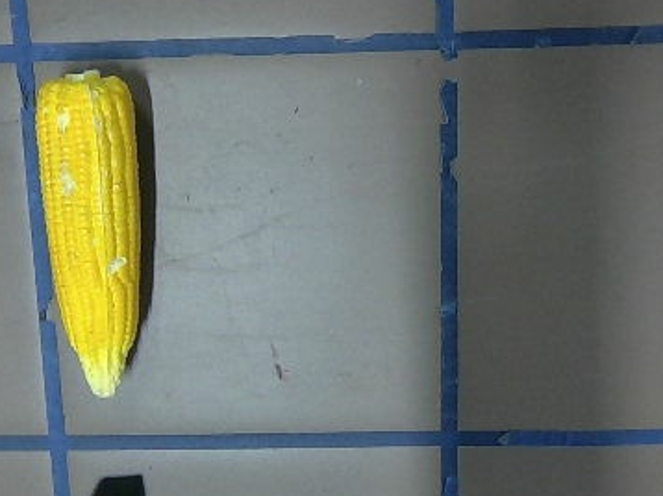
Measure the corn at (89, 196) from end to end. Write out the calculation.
Physical size ≈ 18.4 cm
Endpoints: (82, 75), (103, 396)
Size in pixels = √((103 - 82)² + (396 - 75)²) = 322 px
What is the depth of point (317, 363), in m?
0.515
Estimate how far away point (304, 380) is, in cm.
51.7
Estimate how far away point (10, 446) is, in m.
0.531
